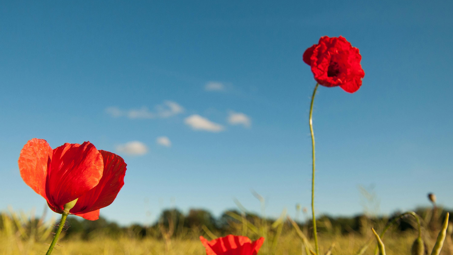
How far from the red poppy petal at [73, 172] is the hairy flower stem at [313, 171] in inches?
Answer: Close to 7.4 in.
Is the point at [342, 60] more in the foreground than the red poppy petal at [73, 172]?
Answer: No.
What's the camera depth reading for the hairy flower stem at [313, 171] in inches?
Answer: 12.0 in or so.
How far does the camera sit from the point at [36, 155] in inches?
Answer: That's 9.4 in.
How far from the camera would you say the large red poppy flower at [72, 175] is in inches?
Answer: It's roughly 9.2 in from the lens.
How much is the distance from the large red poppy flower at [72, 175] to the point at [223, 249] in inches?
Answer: The distance is about 6.3 in.
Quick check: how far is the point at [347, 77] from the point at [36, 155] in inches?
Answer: I'd say 10.3 in.
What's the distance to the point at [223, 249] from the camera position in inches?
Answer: Close to 13.1 in.
